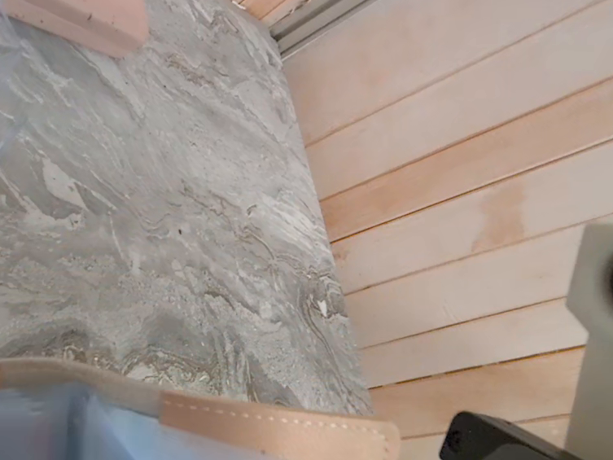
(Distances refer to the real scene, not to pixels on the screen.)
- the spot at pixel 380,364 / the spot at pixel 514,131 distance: 11 in.
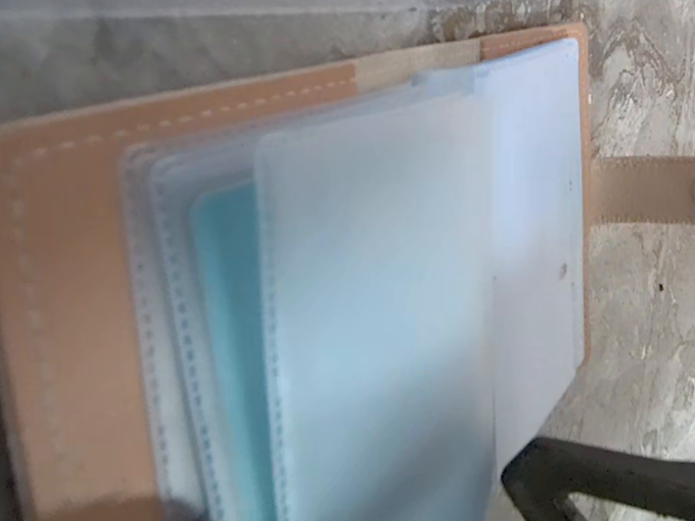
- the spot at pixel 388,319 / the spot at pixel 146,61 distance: 2 in.
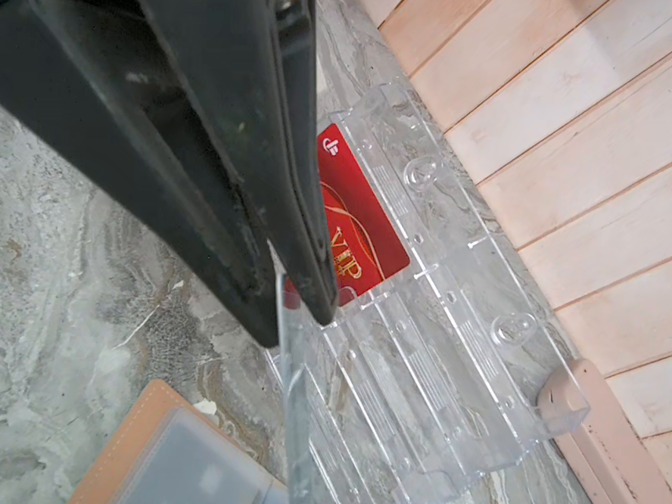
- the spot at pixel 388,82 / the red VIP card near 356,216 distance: 10 in.
